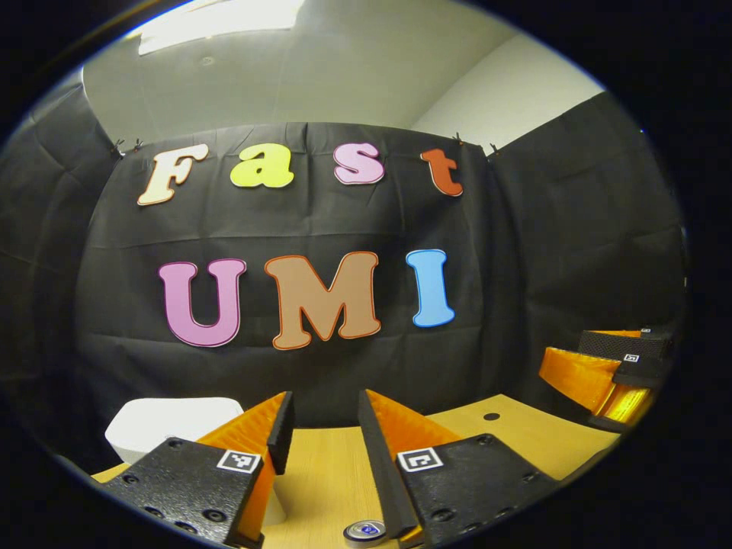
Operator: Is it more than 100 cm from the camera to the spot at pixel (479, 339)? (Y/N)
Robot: N.
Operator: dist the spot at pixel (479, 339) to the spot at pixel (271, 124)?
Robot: 122.2 cm.
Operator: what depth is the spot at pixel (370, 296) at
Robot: 70.9 cm.
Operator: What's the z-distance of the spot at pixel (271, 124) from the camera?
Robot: 76.4 cm.
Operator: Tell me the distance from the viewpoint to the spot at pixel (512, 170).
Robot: 75.7 cm.
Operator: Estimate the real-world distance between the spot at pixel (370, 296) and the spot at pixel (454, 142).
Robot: 90.3 cm.
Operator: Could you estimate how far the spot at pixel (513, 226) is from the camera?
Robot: 77.9 cm.
